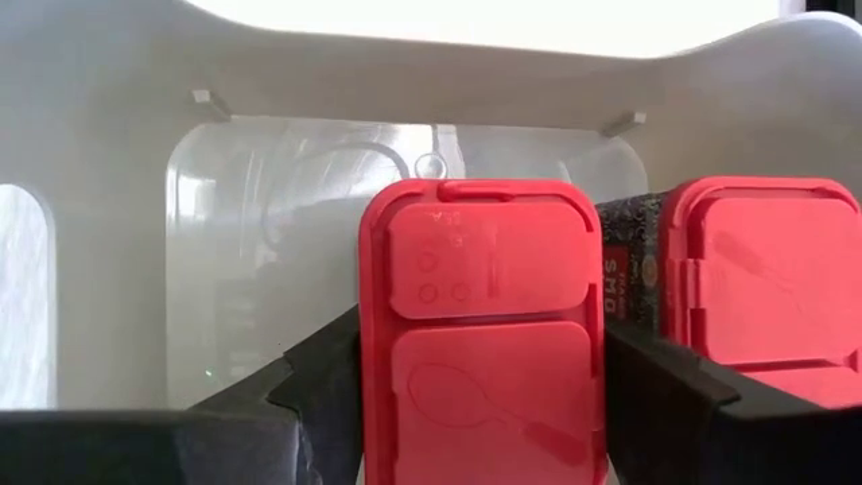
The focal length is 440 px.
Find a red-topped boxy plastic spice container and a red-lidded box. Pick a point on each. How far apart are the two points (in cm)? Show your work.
Red-topped boxy plastic spice container: at (734, 249), depth ~ 8.9 cm
Red-lidded box: at (482, 375), depth ~ 7.9 cm
Offset in the image plane ~ 5.7 cm
Depth offset = 8.9 - 7.9 = 1.0 cm
Total distance = sqrt(offset in the image plane**2 + depth offset**2) = sqrt(5.7**2 + 1.0**2) = 5.8 cm
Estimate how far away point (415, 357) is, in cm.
7.8
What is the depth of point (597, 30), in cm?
18.4
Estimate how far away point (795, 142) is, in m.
0.114
